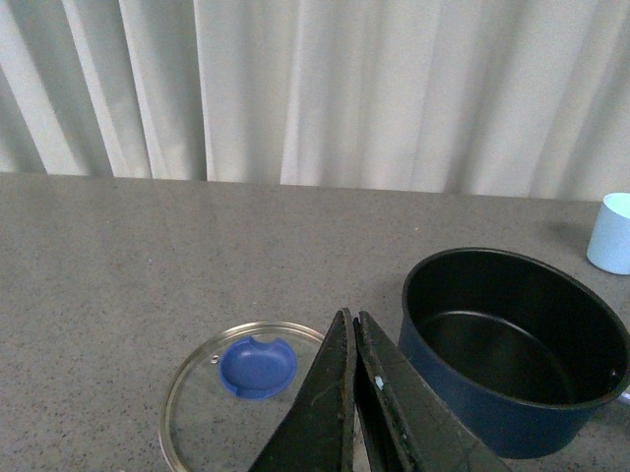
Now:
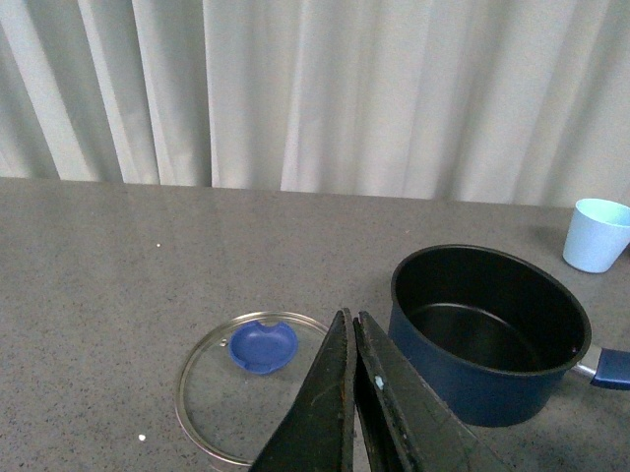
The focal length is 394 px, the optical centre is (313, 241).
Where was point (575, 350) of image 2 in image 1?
[615, 374]
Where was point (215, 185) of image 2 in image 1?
[210, 178]
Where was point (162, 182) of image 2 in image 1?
[154, 176]
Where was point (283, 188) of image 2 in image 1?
[282, 181]
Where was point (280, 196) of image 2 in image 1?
[279, 190]
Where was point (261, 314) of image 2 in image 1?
[257, 324]
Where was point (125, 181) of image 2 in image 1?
[115, 175]
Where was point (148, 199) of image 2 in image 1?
[139, 194]
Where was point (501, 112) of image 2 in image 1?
[519, 98]
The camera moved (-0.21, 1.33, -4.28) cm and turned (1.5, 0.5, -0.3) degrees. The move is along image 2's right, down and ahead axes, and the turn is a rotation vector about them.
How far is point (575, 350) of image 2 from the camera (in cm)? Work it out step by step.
In image 1: (615, 374)
Lens distortion: small
Corrected for the turn = (615, 374) rotated by (-1.5, -0.5, 0.3) degrees = (612, 386)
Disparity in x = 612 - 575 = 37 px
Pixels from centre = 612 - 313 = 299 px
Depth = (focal length * move right - pixels from centre * move ahead) / disparity = (394 * (-0.21) - 299 * (-4.28)) / 37 = (-82.74 - (-1279.72)) / 37 = 1196.98 / 37 = 32.4 cm
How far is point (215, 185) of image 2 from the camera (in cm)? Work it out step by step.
In image 1: (210, 178)
Lens distortion: small
Corrected for the turn = (210, 178) rotated by (-1.5, -0.5, 0.3) degrees = (207, 188)
Disparity in x = 207 - 215 = -8 px, too small to triangulate
Depth: about 71.5 cm
